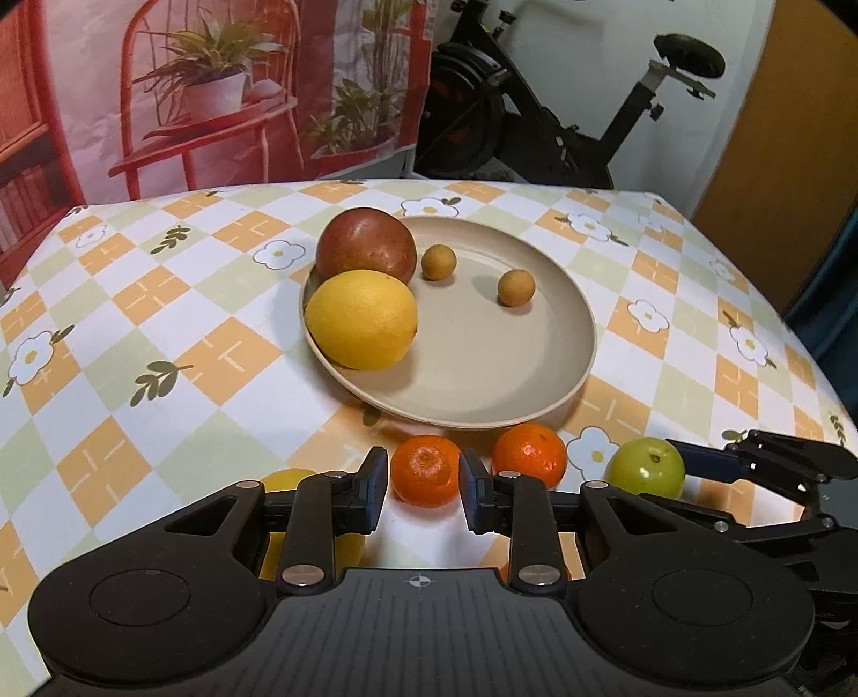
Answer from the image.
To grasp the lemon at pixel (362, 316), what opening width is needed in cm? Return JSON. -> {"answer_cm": 6.1}
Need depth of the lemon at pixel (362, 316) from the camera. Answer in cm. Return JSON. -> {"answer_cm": 20.3}
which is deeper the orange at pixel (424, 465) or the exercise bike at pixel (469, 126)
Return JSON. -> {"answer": "exercise bike"}
